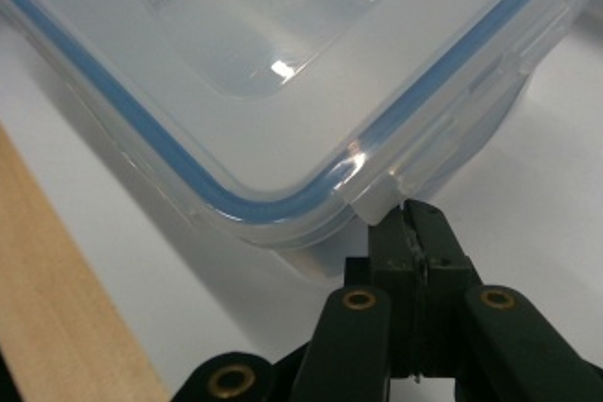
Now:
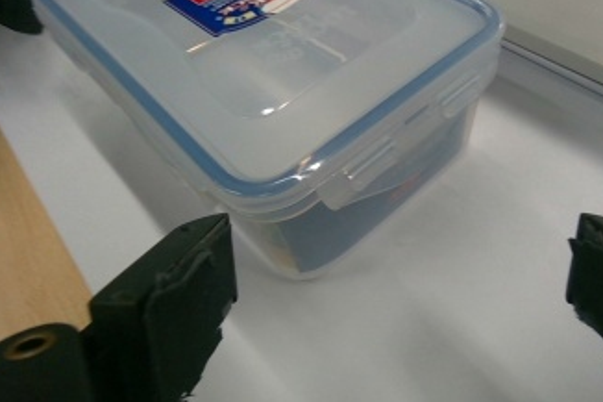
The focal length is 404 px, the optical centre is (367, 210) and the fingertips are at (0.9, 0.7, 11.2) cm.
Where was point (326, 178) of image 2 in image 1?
[366, 186]
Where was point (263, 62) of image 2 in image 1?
[257, 7]
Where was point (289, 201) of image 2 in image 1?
[315, 223]
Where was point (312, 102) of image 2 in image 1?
[334, 68]
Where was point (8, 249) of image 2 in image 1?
[7, 227]
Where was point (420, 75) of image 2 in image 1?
[489, 15]
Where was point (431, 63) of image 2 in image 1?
out of view
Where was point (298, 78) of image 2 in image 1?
[310, 31]
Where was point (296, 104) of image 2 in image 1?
[312, 72]
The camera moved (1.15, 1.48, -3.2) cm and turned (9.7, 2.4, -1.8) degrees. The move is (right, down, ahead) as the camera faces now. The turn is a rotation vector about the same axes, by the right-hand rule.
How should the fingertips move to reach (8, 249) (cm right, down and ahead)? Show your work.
Same point in image 1: (7, 227)
Lens distortion: small
With the camera's turn undone = (7, 227) rotated by (-9.7, -2.4, 1.8) degrees = (-34, 286)
Disparity in x = -34 - 8 = -42 px
Pixels from centre = -34 - 367 = -401 px
Depth = (focal length × move right - pixels from centre × move ahead) / disparity = (404 × 1.15 - (-401) × (-3.2)) / (-42) = (464.6 - 1283.2) / (-42) = -818.6 / (-42) = 19.5 cm
Right of the camera ≈ -17.5 cm
Down from the camera ≈ 1.9 cm
Offset = (right, down, depth) - fingertips = (-17.5, 1.9, 19.5) - (0.9, 0.7, 11.2) = (-18.4, 1.2, 8.3) cm
Between the fingers? no
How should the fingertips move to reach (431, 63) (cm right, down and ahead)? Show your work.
Same point in image 1: out of view, so can't triangulate
Depth ≈ 13.6 cm
Right of the camera = (x - centre x) × depth / focal length = (431 - 367) × 13.6 / 404 = 2.2 cm
Down from the camera = (y - centre y) × depth / focal length = (63 - 210) × 13.6 / 404 = -4.9 cm
Offset = (right, down, depth) - fingertips = (2.2, -4.9, 13.6) - (0.9, 0.7, 11.2) = (1.3, -5.6, 2.4) cm
Between the fingers? no
